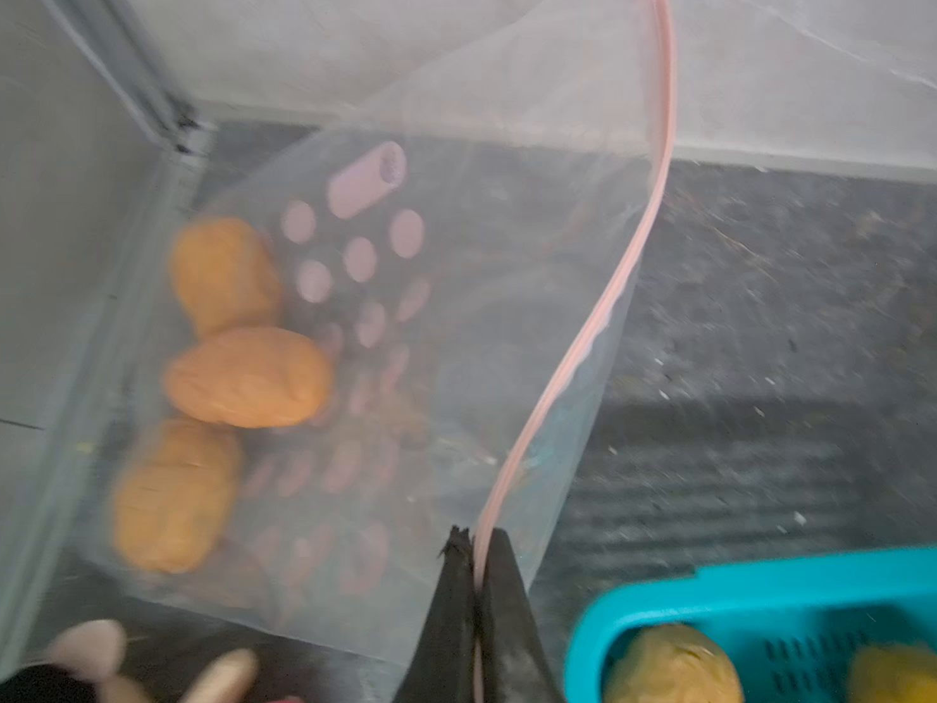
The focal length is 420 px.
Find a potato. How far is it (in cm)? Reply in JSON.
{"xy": [255, 379], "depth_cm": 26.6}
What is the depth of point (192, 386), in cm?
26.3
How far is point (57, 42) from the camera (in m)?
0.318
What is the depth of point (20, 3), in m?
0.291
